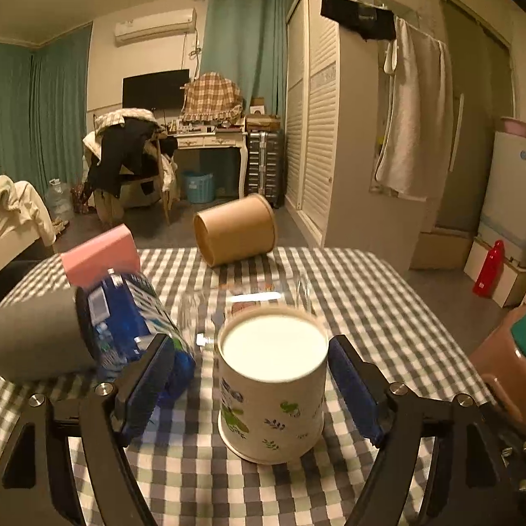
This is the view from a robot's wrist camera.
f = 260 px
Question: Planning a pinch grasp on the brown paper tub: how wide is it, in mm?
Answer: 73

Question: Which is closer to the camera if you compare the pink box and the grey cylinder?
Answer: grey cylinder

Question: what depth is the white paper cup at (270,349) at
Report lengths in mm.
Answer: 117

